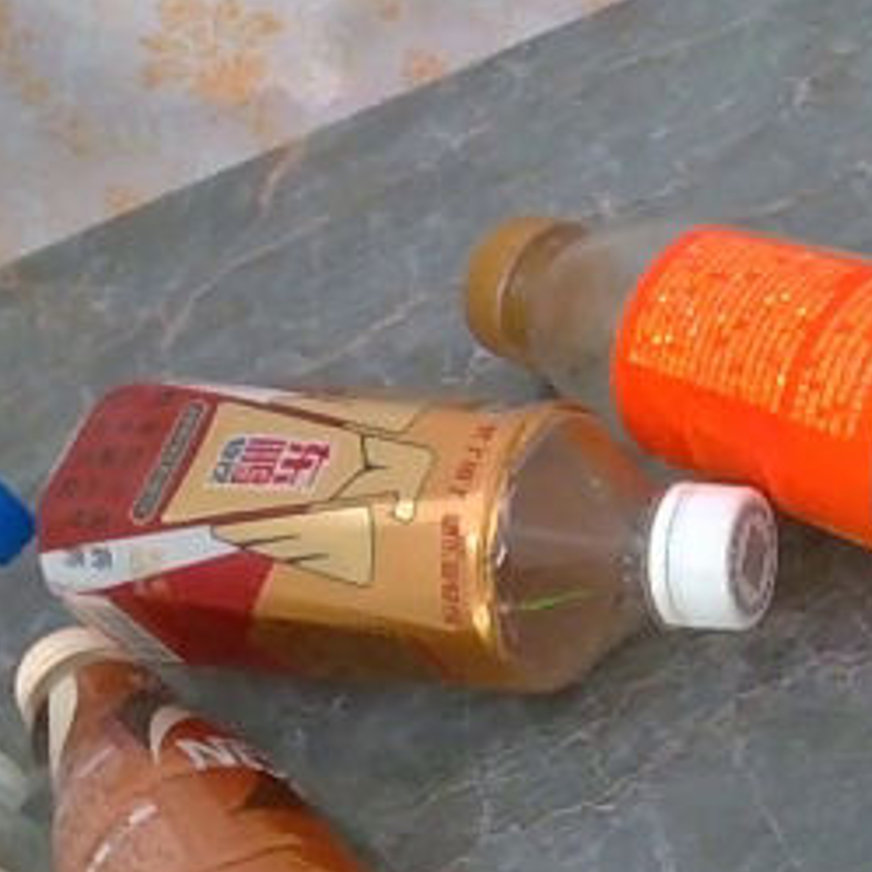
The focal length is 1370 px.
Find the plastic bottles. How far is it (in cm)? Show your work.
Pixel: (432, 565)
Endpoints: (396, 677), (412, 405)
Size in pixels = sqrt((412 - 396)**2 + (677 - 405)**2) = 272 px
Physical size ~ 6.2 cm
Depth = focal length * physical size / size in pixels = 1370 * 6.2 / 272 = 31.2 cm
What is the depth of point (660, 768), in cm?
30.2
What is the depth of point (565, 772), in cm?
31.2
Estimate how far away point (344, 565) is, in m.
0.299
